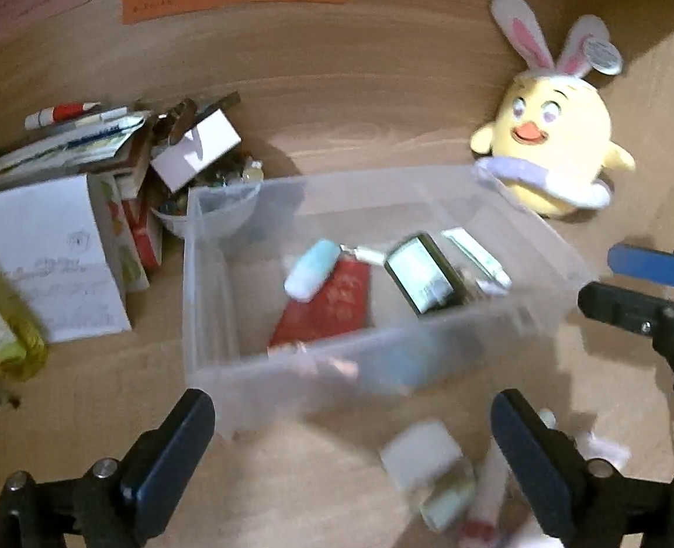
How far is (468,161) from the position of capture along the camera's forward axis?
46.2cm

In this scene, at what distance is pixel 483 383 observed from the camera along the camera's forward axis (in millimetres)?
227

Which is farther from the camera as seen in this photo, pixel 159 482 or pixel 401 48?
pixel 401 48

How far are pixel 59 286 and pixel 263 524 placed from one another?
21.4cm

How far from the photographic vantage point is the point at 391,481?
17.8 cm

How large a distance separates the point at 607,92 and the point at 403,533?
1.678 feet

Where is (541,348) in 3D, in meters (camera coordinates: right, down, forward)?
(0.162, 0.057, 0.248)

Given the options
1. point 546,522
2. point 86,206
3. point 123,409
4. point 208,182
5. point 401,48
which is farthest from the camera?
point 401,48

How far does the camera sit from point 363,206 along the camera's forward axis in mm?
303

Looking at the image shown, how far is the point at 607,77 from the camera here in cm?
30.7

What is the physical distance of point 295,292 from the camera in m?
0.258

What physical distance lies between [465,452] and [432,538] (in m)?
0.059

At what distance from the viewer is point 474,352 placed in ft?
0.706

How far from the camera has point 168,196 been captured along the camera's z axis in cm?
27.7

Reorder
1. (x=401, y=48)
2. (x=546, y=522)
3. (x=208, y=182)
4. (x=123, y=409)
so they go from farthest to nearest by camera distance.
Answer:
1. (x=401, y=48)
2. (x=208, y=182)
3. (x=123, y=409)
4. (x=546, y=522)

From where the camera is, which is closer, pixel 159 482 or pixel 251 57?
pixel 159 482

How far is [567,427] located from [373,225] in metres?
0.233

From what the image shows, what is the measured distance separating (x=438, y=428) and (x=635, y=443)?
7.05 inches

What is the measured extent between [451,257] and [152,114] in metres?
0.316

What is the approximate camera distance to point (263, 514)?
160 millimetres

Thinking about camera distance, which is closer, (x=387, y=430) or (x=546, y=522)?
(x=546, y=522)

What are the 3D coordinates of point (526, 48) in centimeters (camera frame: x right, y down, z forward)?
(22.4, -27.9, 32.8)

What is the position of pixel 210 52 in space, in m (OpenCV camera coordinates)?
(-0.119, -0.206, 0.275)
